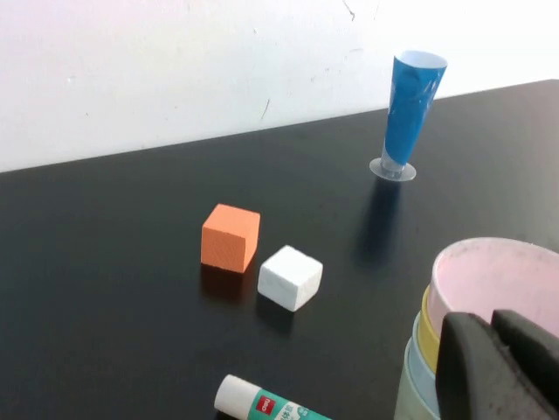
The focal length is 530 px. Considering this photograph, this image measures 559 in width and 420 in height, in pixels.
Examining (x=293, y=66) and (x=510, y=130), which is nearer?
(x=293, y=66)

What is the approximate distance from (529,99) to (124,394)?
0.861 m

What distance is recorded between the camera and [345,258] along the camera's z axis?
1.489 feet

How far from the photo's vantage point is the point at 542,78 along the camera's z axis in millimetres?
1017

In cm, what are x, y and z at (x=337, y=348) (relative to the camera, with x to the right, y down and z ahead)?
(3.8, 9.1, 36.2)

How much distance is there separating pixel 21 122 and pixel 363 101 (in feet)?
1.480

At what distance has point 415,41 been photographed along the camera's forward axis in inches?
29.96

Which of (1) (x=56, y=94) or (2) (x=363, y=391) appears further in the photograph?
(1) (x=56, y=94)

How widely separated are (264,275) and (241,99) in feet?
1.015

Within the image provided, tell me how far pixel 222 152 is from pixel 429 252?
26.2cm

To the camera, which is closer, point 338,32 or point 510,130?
point 338,32

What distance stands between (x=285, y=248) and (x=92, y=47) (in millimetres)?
278

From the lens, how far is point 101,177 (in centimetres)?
52.8

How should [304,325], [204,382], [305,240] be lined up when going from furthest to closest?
[305,240] → [304,325] → [204,382]

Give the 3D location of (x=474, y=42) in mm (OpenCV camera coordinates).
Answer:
(303, -271, 840)

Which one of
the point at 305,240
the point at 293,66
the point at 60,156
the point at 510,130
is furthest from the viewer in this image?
the point at 510,130

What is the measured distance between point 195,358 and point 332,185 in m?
0.280

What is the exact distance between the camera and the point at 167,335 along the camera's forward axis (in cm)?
35.5

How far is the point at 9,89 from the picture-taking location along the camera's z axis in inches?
19.12

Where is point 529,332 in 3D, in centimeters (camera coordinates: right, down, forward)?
(4.7, 2.2, 10.2)

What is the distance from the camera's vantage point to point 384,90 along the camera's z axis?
2.551 ft

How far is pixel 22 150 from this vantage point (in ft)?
1.708

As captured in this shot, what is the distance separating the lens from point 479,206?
1.847 feet
